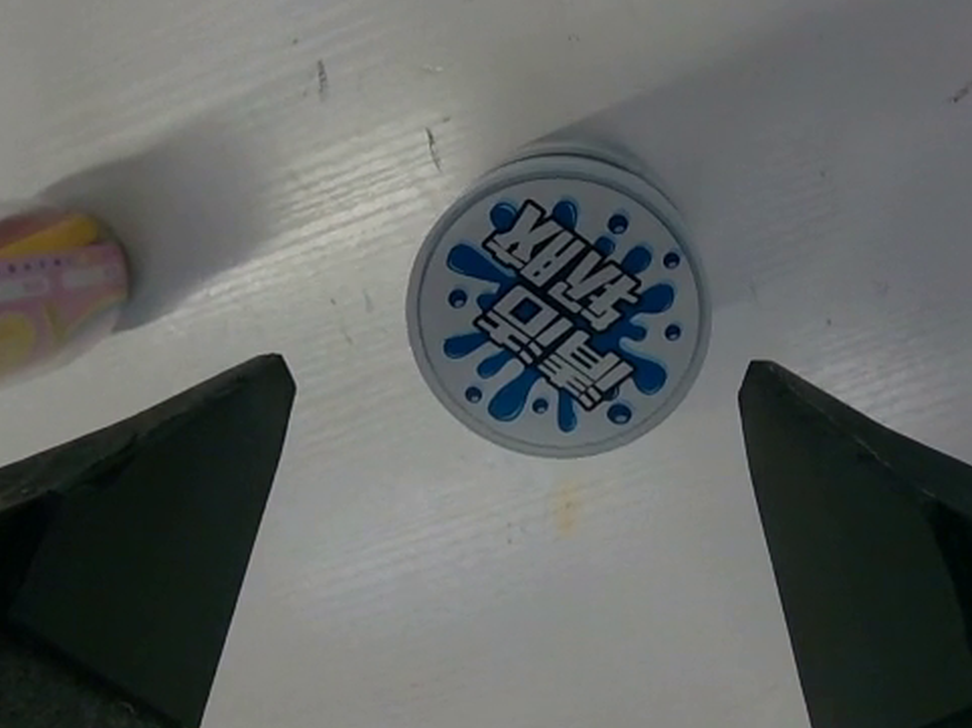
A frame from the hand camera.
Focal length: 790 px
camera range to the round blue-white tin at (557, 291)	6.4in
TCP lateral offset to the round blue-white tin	0.4in to the right
